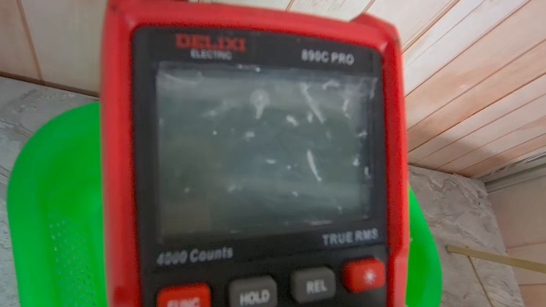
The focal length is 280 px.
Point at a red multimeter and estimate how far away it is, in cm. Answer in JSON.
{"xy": [256, 170], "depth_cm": 6.4}
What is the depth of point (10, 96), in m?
0.278
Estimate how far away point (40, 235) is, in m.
0.175
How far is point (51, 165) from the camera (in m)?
0.193
